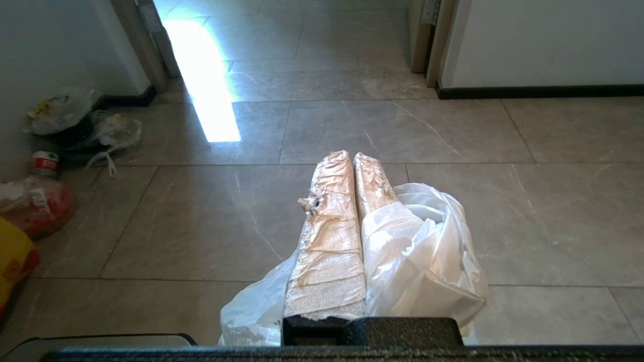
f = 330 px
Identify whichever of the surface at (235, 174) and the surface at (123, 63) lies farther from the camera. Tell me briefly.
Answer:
Farther: the surface at (123, 63)
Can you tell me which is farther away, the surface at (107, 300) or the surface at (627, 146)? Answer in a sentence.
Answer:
My answer is the surface at (627, 146).
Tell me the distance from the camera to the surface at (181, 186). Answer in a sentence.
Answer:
The depth is 104.6 cm.
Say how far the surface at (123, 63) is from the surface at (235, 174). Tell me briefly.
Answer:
roughly 68.1 cm
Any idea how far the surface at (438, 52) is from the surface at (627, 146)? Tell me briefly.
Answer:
Roughly 71.3 cm in a straight line.
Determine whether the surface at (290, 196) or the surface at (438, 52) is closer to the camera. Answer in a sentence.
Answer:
The nearer one is the surface at (290, 196).
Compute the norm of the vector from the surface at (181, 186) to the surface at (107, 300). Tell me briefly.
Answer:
roughly 38.1 cm
